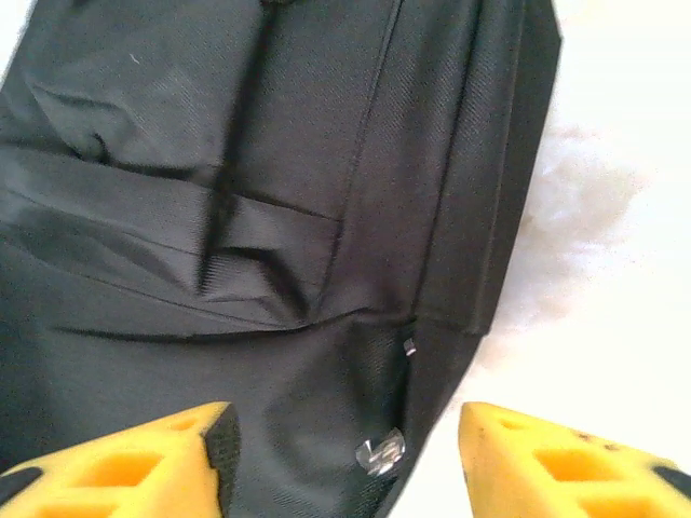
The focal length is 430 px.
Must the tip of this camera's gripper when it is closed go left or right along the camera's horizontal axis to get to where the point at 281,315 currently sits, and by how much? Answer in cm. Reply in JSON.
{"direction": "left", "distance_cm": 3.3}

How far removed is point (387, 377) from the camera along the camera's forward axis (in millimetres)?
205

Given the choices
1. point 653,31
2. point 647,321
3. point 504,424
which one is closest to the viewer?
point 504,424

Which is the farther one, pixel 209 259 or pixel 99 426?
pixel 99 426

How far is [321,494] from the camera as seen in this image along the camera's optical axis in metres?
0.211

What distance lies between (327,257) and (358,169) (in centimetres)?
4.5

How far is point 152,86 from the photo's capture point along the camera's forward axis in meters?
0.219

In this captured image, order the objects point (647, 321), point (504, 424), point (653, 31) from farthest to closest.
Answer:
point (653, 31) > point (647, 321) > point (504, 424)

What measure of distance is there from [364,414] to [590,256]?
0.134 m

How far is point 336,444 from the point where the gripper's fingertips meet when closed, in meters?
0.126

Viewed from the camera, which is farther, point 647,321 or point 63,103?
point 63,103

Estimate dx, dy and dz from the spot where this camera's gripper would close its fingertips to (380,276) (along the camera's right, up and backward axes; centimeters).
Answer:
(1.6, 2.9, -11.2)

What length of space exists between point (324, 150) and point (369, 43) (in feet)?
0.183

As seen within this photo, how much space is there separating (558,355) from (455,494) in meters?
0.084

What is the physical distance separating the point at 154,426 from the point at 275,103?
6.93 inches

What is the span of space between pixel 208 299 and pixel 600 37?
10.03 inches

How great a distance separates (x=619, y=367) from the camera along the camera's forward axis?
0.190 meters

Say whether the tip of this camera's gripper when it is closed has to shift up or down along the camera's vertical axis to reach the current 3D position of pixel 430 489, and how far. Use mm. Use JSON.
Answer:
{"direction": "down", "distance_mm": 78}

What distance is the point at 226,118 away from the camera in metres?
0.209

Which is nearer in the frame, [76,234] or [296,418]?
[296,418]

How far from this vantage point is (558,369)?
20.0 centimetres

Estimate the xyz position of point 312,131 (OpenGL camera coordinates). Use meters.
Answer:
(-0.016, 0.066, -0.211)

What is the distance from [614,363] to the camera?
0.626 feet

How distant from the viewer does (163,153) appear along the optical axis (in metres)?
0.219

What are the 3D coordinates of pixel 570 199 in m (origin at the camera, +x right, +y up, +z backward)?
(0.115, 0.033, -0.216)

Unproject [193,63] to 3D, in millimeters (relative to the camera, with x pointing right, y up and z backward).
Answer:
(-77, 101, -212)

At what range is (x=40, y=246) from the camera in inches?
9.91
